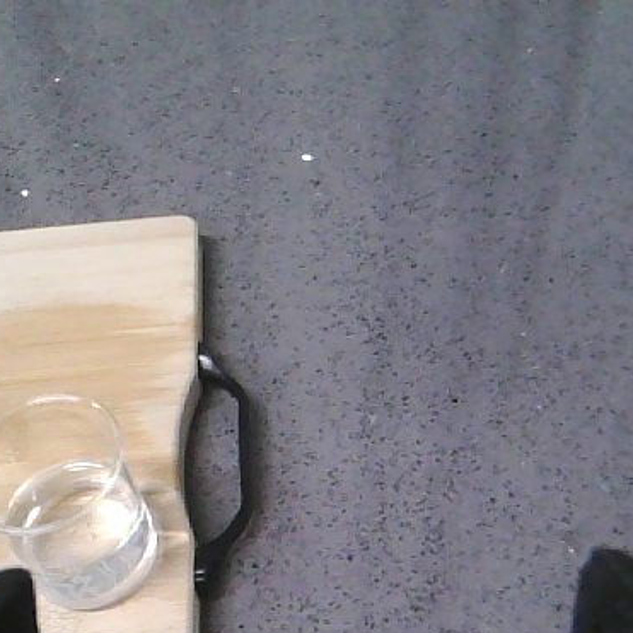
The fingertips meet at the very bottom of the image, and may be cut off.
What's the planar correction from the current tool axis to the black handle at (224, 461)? 3.3 centimetres left, 7.2 centimetres down
